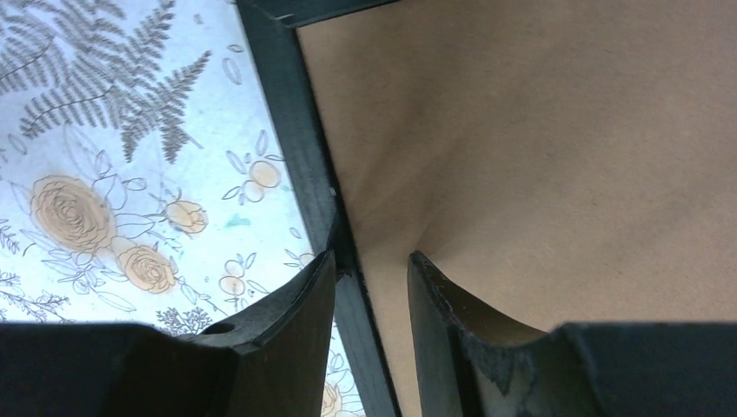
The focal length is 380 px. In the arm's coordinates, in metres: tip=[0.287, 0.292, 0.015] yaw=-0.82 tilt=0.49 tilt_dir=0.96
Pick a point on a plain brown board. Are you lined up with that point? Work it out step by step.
Plain brown board: pixel (530, 117)
Spot straight below the gripper: (372, 247)
Error right in the image ≈ 0.055 m
Error up in the image ≈ 0.054 m
Image right, in the arm's axes = (cos(yaw), sin(yaw)) = (cos(-0.82), sin(-0.82)) = (0.682, -0.731)
Image up, in the arm's axes = (-sin(yaw), cos(yaw)) = (0.731, 0.682)
Move = error right · image right + error up · image up = 0.055 · (0.682, -0.731) + 0.054 · (0.731, 0.682) = (0.077, -0.003) m
New position = tip + move = (0.287, 0.292) + (0.077, -0.003) = (0.364, 0.289) m
Distance to move = √(0.077² + (-0.003)²) = 0.077 m
Lined up (within 0.02 m)? 0.077 ≥ 0.02, so no
